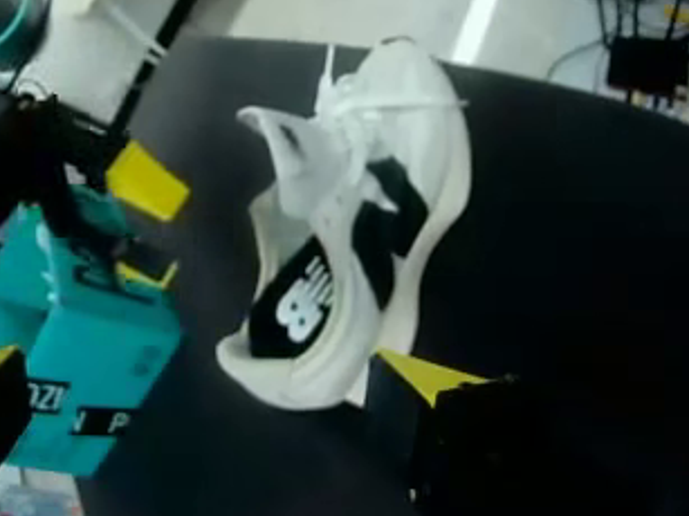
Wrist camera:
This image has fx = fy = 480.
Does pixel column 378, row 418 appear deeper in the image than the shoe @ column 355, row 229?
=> no
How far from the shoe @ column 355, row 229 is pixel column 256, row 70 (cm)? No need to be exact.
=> Around 38 cm, point to point.
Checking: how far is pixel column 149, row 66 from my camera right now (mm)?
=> The camera is 2816 mm from pixel column 149, row 66.
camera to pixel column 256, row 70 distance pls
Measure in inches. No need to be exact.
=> I'd estimate 23 in.
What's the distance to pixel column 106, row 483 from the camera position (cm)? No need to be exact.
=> Maybe 53 cm.
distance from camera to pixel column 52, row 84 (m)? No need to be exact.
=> Its depth is about 2.43 m.
